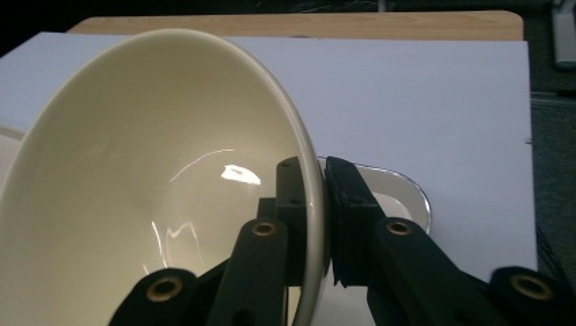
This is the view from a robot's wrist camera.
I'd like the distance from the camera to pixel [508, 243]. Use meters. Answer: 0.17
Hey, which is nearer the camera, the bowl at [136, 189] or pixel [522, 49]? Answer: bowl at [136, 189]
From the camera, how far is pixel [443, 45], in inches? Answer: 12
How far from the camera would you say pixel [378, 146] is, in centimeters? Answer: 23
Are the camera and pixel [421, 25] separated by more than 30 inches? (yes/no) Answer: no
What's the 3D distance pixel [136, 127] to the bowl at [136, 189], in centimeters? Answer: 4
